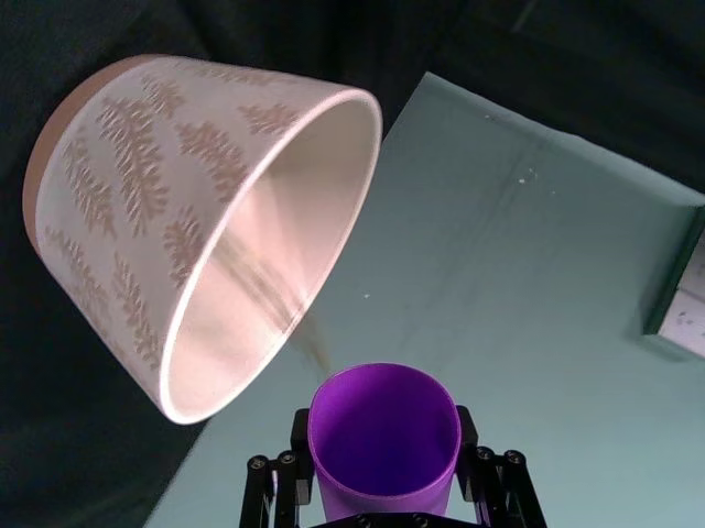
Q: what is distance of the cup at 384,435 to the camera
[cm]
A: 16.9cm
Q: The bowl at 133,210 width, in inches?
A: 5.4in
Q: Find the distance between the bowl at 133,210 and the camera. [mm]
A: 116mm
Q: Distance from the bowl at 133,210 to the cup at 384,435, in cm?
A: 12.0cm
